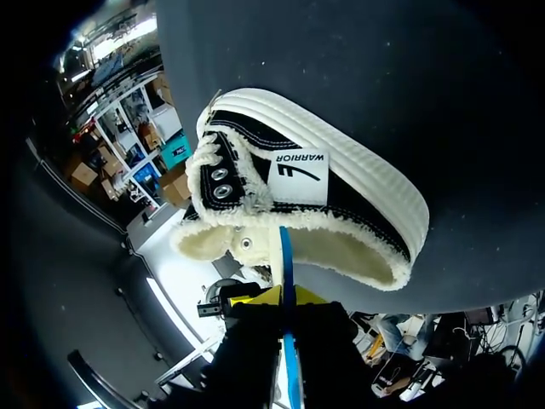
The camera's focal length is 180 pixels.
The white tag has a width of 3.4 centimeters.
The estimated depth of the white tag from the camera is 10.1 centimeters.
Seen from the camera, the shoe lies at a depth of 10.7 centimeters.
